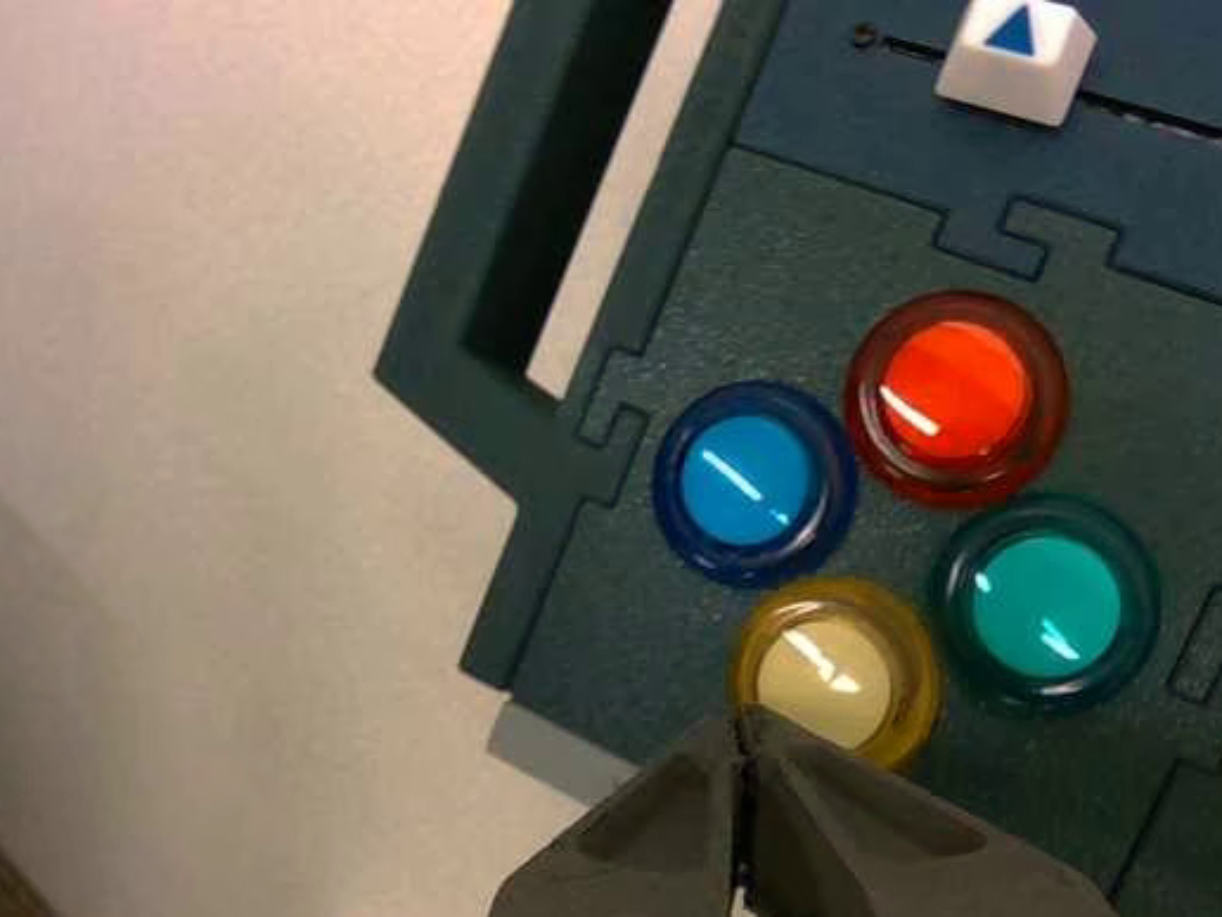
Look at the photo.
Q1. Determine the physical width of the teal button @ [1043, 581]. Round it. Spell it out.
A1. two centimetres

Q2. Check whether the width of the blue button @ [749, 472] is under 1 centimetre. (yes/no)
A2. no

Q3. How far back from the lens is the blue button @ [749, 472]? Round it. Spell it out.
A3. fifteen centimetres

